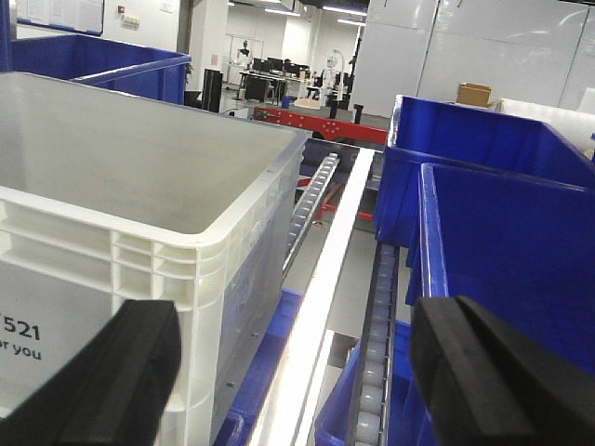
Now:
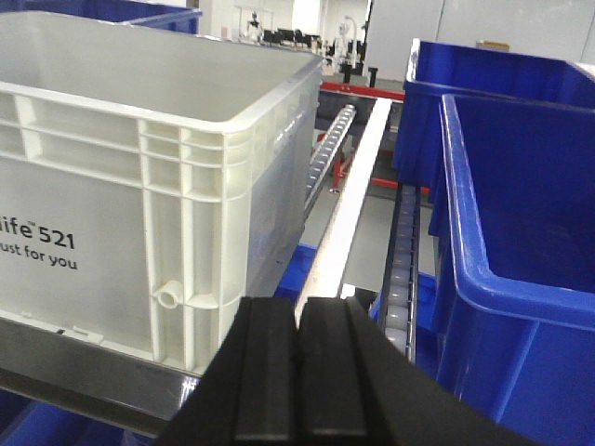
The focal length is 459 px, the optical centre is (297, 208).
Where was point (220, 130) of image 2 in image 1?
[194, 245]
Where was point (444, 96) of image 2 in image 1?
[423, 165]
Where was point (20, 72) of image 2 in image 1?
[0, 131]
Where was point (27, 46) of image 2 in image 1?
[8, 106]
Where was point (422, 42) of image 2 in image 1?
[404, 98]
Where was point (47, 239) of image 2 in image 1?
[12, 329]
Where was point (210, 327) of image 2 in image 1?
[176, 430]
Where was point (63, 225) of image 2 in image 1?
[29, 317]
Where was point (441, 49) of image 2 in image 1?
[422, 106]
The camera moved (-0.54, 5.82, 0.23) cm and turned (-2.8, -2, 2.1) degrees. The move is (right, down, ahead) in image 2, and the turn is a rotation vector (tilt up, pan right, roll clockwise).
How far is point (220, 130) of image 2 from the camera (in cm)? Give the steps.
Same point in image 1: (194, 245)
Lens distortion: small
With the camera's turn undone = (194, 245) rotated by (2.8, 2, -2.1) degrees = (212, 226)
Parallax in y = 226 - 130 = 96 px
Pixels from centre = 226 - 208 = 18 px
Depth = (focal length * move down - pixels from centre * move ahead) / parallax = (459 * 5.82 - 18 * 0.23) / 96 = (2671.38 - 4.14) / 96 = 2667.24 / 96 = 27.8 cm
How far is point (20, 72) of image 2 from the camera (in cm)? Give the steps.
Same point in image 1: (0, 131)
Lens distortion: small
With the camera's turn undone = (0, 131) rotated by (2.8, 2, -2.1) degrees = (17, 120)
Parallax in y = 120 - 72 = 48 px
Pixels from centre = 120 - 208 = -88 px
Depth = (focal length * move down - pixels from centre * move ahead) / parallax = (459 * 5.82 - (-88) * 0.23) / 48 = (2671.38 - (-20.24)) / 48 = 2691.62 / 48 = 56.1 cm
